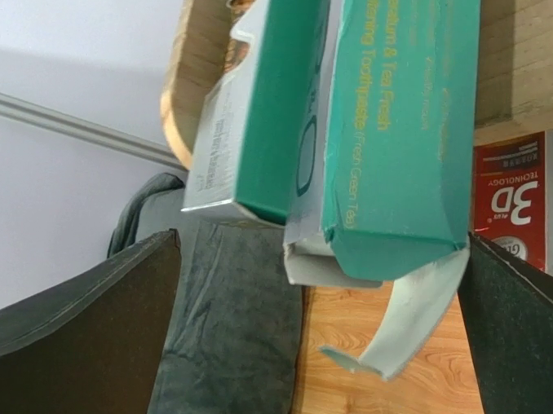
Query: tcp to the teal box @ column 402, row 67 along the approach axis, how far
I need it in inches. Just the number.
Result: 1.2
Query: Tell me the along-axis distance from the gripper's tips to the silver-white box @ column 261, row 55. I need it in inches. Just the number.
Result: 3.4
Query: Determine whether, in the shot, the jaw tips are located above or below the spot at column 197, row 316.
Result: Above.
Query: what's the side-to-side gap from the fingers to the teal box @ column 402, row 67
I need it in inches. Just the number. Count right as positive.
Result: 0.9
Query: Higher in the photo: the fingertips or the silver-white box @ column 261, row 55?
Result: The silver-white box @ column 261, row 55.
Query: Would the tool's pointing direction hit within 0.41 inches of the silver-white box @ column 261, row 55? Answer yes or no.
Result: No.
